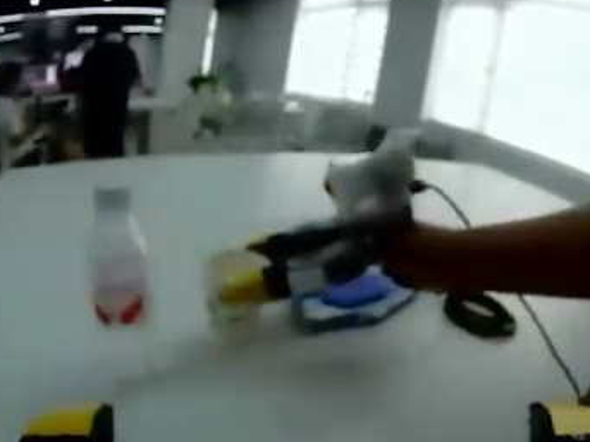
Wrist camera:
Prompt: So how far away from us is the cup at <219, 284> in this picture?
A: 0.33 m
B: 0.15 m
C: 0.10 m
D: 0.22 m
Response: A

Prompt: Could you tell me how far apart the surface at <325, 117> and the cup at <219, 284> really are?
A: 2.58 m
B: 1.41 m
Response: A

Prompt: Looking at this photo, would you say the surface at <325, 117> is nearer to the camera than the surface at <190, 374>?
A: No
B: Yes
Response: A

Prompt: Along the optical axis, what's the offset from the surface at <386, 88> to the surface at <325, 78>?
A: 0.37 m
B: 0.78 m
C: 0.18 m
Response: B

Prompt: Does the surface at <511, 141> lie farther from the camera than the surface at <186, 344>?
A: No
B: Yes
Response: B

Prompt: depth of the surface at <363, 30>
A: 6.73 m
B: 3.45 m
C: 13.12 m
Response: B

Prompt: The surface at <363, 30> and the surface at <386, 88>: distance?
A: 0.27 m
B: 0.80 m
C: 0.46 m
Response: B

